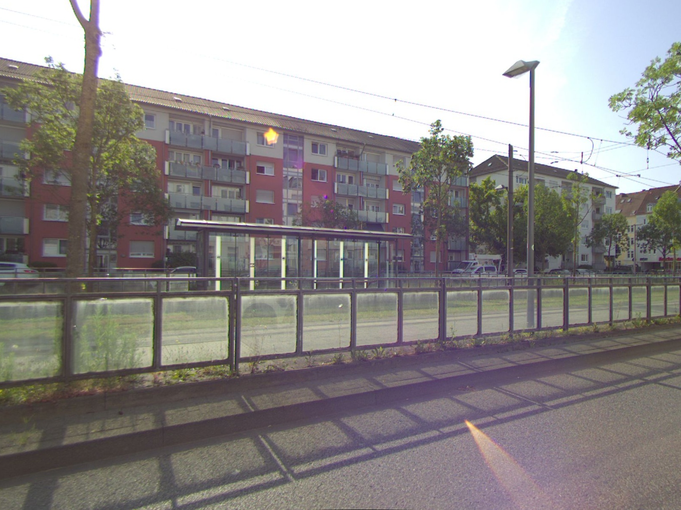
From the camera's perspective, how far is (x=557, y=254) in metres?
62.9

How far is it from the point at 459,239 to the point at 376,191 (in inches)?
530

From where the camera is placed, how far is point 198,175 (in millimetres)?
38534

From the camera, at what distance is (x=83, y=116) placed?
4.30 m

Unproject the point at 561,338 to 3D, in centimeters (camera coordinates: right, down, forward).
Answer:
(369, 133, 678)

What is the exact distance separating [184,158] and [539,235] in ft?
117

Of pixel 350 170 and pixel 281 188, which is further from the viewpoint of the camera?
pixel 350 170

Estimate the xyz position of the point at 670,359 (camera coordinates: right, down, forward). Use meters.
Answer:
(5.07, 1.54, 6.12)

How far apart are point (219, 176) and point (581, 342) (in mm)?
36449

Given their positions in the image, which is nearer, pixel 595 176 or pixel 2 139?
pixel 2 139

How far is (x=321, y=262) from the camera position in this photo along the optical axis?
4376 cm

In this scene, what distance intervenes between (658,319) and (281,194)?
3642cm

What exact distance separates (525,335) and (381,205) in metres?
41.9

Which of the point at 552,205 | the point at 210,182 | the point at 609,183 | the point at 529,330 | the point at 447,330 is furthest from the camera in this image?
the point at 609,183

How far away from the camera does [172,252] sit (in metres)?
36.8

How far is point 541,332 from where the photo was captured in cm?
667

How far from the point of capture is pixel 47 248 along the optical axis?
110 ft

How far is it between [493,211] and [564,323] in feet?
164

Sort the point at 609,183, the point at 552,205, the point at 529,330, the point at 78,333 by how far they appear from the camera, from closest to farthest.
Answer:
the point at 529,330
the point at 78,333
the point at 552,205
the point at 609,183

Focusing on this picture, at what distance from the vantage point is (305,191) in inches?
1694

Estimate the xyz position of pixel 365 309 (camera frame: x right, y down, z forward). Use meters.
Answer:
(0.75, 1.54, 12.44)

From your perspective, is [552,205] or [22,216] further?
[552,205]

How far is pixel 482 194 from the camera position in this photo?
53.8 m
